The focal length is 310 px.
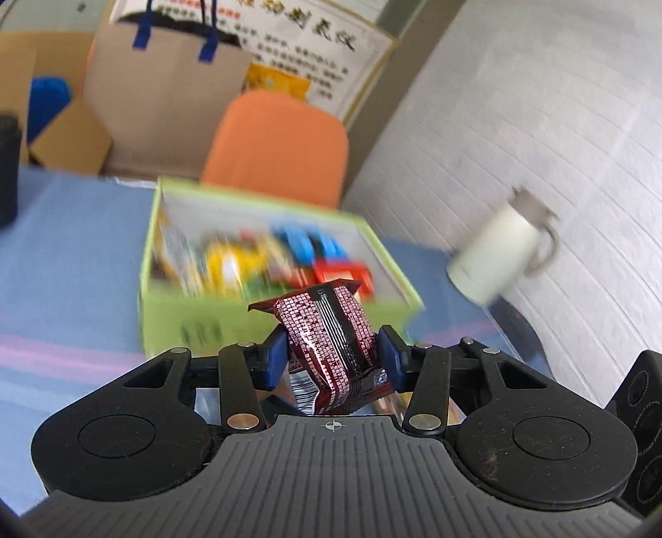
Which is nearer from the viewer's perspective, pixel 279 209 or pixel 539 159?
pixel 279 209

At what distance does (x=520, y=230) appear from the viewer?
53.4 cm

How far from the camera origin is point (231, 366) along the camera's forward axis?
0.276 feet

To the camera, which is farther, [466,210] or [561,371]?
[466,210]

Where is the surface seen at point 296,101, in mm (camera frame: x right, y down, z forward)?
(-102, -392, 687)

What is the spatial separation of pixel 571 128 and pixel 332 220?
2.059 ft

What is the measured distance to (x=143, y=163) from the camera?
2.185 ft

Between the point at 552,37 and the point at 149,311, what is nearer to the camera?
the point at 149,311

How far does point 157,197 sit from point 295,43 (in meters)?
0.840

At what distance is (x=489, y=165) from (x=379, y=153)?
0.503 m

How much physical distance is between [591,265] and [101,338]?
0.796m

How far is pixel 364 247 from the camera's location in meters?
0.424

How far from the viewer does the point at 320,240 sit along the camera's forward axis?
13.79 inches

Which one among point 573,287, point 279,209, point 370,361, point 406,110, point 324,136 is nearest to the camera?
point 370,361

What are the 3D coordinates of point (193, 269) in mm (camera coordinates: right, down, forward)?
(-135, 9, 269)

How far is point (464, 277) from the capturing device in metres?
0.619

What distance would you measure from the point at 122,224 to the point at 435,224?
2.597 ft

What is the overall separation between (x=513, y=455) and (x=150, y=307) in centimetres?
22.7

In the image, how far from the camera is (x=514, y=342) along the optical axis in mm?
561

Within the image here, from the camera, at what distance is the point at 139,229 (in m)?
0.333

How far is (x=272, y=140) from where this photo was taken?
68.8 cm

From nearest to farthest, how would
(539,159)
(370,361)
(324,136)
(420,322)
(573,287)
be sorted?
(370,361) → (420,322) → (573,287) → (539,159) → (324,136)

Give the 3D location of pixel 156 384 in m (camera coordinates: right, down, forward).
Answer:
(-0.053, 0.037, 0.075)
